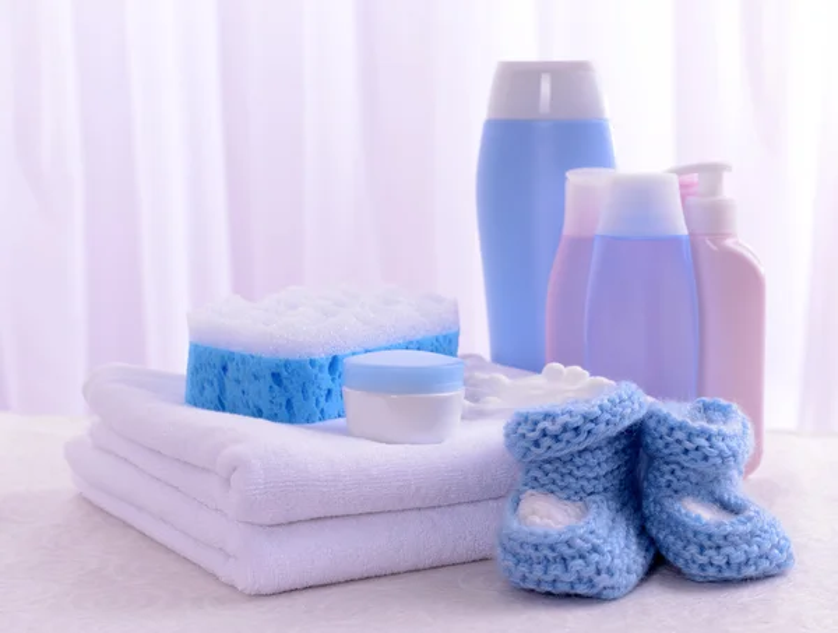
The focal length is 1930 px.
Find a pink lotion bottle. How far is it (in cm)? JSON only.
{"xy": [726, 299], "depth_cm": 102.1}
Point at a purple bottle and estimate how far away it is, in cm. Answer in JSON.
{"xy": [644, 288], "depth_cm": 99.4}
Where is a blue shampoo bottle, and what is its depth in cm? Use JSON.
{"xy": [531, 190], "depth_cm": 109.8}
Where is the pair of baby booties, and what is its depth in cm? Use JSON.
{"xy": [636, 495], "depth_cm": 88.1}
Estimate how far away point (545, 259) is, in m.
1.101
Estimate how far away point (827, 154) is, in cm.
137.1
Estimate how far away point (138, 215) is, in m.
1.467
